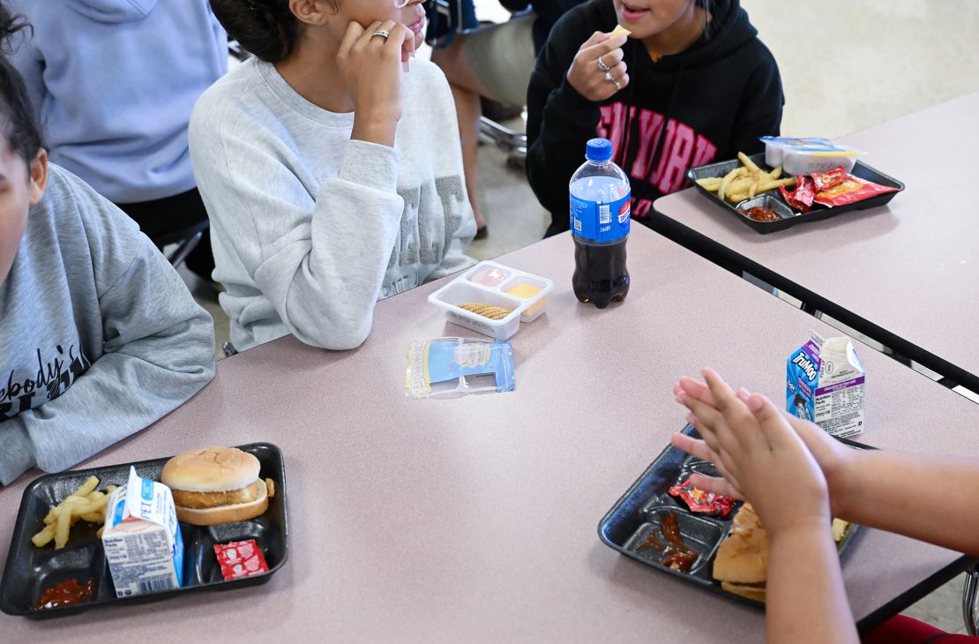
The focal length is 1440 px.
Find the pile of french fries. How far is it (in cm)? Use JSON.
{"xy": [745, 181], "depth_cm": 193.7}
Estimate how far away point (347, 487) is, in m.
1.479
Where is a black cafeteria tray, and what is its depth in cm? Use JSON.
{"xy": [691, 522], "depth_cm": 142.6}
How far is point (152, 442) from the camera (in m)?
1.549
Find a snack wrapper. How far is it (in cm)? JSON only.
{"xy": [459, 367], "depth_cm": 162.6}
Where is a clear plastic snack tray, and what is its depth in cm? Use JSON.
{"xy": [493, 298], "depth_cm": 171.8}
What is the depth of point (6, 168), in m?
1.418
